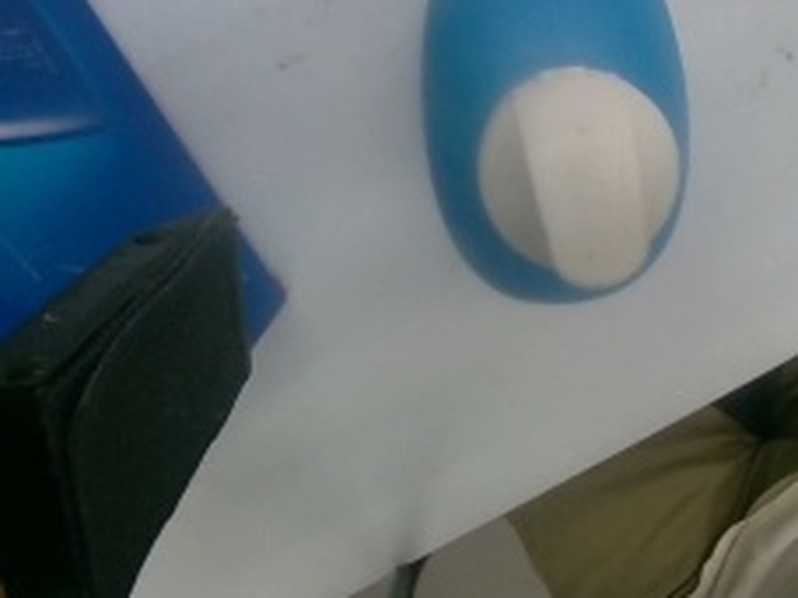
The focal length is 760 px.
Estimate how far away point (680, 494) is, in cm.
49.2
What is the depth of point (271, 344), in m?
0.328
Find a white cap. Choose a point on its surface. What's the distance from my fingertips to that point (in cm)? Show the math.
Where the fingertips would meet: at (555, 244), depth ≈ 11.4 cm
White cap: at (579, 152), depth ≈ 11.5 cm
Ahead = object depth - fingertip depth = 11.5 - 11.4 = 0.1 cm
Right of the fingertips ≈ 0.4 cm
Down from the fingertips ≈ -1.4 cm
Distance = √(ahead² + right² + down²) = √(0.1² + 0.4² + (-1.4)²) = 1.5 cm
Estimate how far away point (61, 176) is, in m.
0.218
